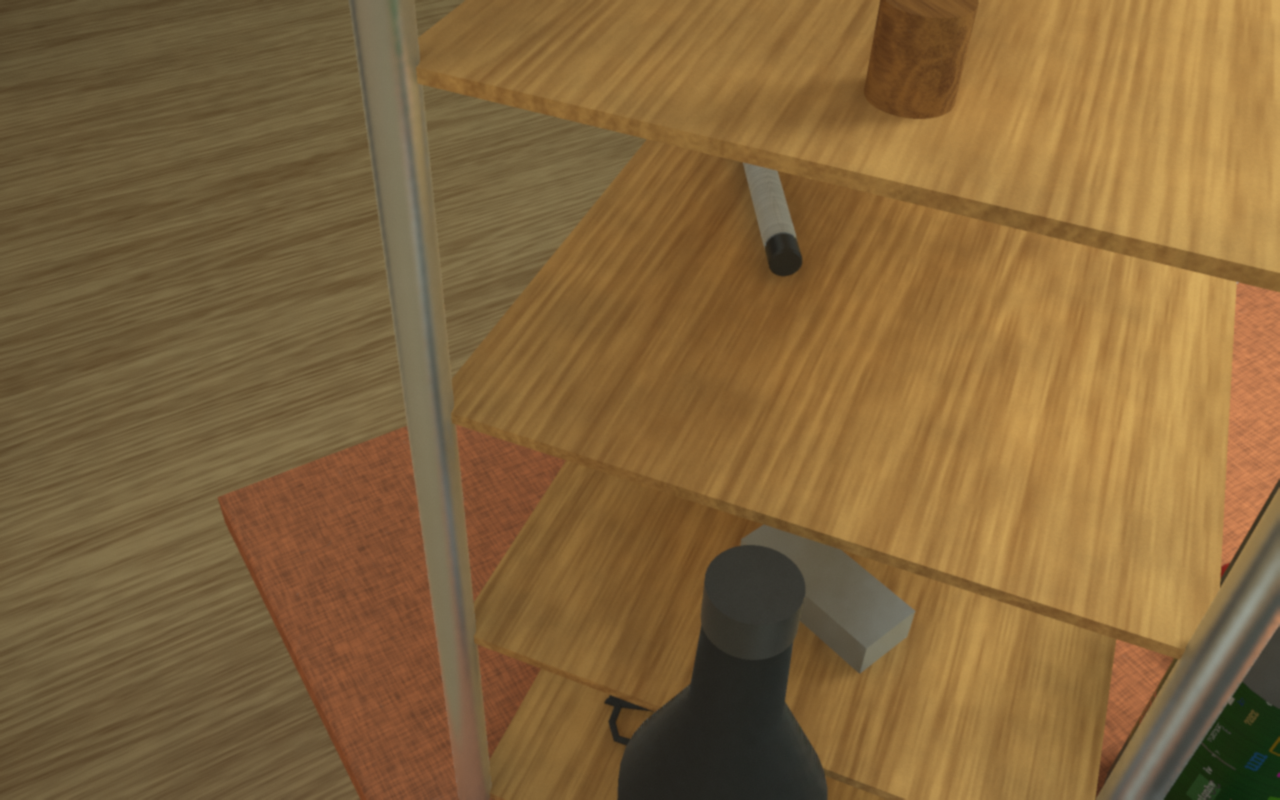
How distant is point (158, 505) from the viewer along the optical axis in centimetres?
162.7

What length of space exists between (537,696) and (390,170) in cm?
38.5

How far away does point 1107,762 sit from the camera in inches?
25.43

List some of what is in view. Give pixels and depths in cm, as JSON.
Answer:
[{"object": "marker", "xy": [774, 220], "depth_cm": 50.4}]

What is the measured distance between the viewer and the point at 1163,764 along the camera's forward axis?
1.266 ft

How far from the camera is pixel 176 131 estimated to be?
7.747ft

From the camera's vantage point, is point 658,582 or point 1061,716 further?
point 658,582

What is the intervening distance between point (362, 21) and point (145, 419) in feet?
5.183

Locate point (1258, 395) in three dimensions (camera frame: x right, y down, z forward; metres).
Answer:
(0.463, -0.003, 0.877)

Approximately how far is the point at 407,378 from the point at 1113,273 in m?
0.307

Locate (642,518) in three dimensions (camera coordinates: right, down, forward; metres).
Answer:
(0.001, 0.058, 0.577)

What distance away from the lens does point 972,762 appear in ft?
1.589

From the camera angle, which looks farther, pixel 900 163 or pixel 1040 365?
pixel 1040 365

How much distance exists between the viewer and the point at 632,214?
0.529 meters

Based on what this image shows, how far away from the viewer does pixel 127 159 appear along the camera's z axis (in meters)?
2.278

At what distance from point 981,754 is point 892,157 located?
286 millimetres

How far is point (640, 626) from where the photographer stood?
529mm
